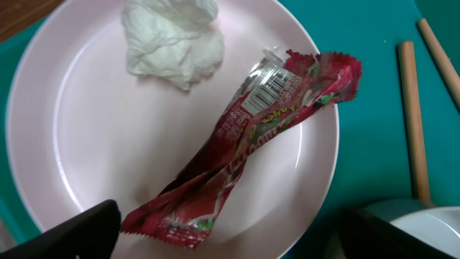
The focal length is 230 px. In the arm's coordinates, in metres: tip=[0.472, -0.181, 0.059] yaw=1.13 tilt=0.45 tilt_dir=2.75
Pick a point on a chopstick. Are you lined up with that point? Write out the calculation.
Chopstick: pixel (446, 71)
Going straight down, the gripper lands at: (230, 194)
Offset right in the image ≈ 0.132 m
Offset up in the image ≈ 0.071 m
Image right, in the arm's axes = (cos(yaw), sin(yaw)) = (cos(1.13), sin(1.13)) = (0.427, 0.904)
Image up, in the arm's axes = (-sin(yaw), cos(yaw)) = (-0.904, 0.427)
Move = offset right × image right + offset up × image up = 0.132 × (0.427, 0.904) + 0.071 × (-0.904, 0.427) = (-0.008, 0.150) m
Target = tip + move = (0.472, -0.181) + (-0.008, 0.150) = (0.464, -0.031) m
Length of the move = √((-0.008)² + 0.150²) = 0.150 m
Lined up (within 0.02 m)? 0.150 ≥ 0.02, so no
